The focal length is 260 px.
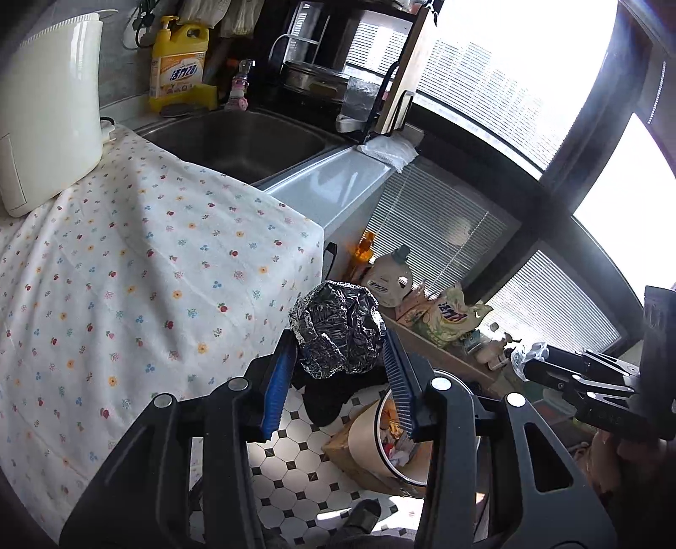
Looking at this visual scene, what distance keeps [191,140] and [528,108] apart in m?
0.858

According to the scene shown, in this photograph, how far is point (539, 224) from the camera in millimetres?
593

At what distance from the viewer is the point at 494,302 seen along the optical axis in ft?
2.712

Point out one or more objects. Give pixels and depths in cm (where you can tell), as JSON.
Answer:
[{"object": "cream appliance", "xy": [47, 110]}, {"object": "tiled floor", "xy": [292, 456], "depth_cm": 81.6}, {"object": "flowered cloth", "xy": [127, 275], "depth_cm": 17.2}, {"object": "crumpled foil ball", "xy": [338, 332], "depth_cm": 10.2}, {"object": "round white trash bin", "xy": [372, 439], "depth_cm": 38.2}]

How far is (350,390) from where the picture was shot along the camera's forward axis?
106.6 centimetres

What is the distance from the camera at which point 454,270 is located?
0.845 m

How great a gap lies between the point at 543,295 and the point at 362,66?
0.965 meters

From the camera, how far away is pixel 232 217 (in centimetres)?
24.5

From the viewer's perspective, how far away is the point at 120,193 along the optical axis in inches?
8.61

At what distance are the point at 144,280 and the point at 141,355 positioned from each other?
0.066 metres

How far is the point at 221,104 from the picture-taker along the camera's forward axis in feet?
1.577

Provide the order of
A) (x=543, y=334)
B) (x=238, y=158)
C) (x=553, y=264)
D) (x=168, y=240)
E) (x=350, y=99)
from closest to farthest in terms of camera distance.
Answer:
1. (x=168, y=240)
2. (x=350, y=99)
3. (x=238, y=158)
4. (x=553, y=264)
5. (x=543, y=334)

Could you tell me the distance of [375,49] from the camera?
1.802 feet

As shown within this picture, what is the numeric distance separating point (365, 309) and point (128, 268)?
8.22 inches

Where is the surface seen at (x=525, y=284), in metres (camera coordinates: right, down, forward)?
(0.647, 0.050, 0.726)

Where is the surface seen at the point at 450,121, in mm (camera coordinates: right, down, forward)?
(307, -407, 577)

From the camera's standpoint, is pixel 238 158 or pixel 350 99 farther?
pixel 238 158

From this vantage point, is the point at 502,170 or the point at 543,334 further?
the point at 543,334
